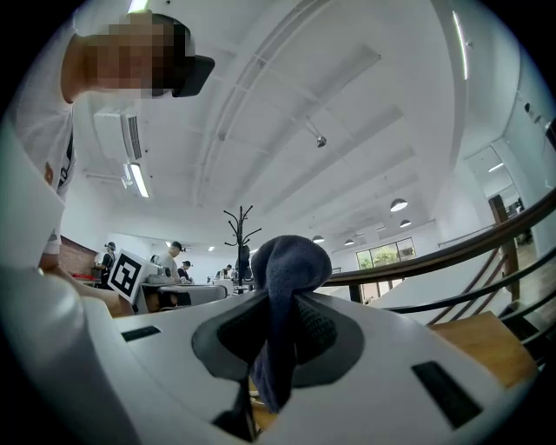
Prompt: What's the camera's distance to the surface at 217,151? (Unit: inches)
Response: 118.0 inches

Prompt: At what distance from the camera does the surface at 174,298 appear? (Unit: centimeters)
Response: 15.0 centimeters

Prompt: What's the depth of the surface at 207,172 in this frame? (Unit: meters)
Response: 3.550 meters

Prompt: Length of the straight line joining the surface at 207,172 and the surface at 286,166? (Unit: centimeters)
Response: 247.0 centimeters

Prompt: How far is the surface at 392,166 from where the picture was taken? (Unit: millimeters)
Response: 3650 millimeters

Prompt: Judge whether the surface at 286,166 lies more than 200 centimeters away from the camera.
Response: yes

